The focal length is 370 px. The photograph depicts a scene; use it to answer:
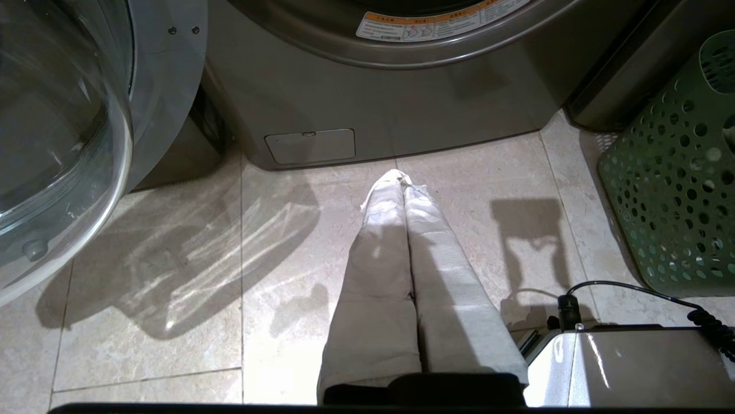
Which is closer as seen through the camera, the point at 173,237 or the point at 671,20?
the point at 671,20

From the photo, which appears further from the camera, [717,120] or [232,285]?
[232,285]

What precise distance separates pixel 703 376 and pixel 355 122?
1.914ft

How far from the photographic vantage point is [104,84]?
280 mm

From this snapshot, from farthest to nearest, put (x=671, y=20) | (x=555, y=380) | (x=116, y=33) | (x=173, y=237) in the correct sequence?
(x=173, y=237) → (x=671, y=20) → (x=555, y=380) → (x=116, y=33)

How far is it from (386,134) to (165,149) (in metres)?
0.399

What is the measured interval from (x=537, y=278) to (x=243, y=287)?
560 millimetres

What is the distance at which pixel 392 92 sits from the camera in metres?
0.589

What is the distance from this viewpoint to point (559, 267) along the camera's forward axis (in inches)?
28.39

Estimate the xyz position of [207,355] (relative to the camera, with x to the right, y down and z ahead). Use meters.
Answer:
(-0.285, 0.261, 0.662)

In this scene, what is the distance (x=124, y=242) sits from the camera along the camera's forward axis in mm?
737

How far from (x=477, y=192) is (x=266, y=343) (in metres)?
0.507

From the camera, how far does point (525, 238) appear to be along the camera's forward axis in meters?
0.742

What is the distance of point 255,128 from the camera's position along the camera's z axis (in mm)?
629

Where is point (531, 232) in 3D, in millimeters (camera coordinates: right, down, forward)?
(330, 47, 747)

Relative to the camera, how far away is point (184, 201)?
76.8 centimetres

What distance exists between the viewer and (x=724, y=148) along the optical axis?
19.32 inches

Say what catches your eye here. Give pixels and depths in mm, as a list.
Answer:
- basket [678,190]: 576 mm
- floor [173,322]: 682 mm
- open washer [401,92]: 592 mm
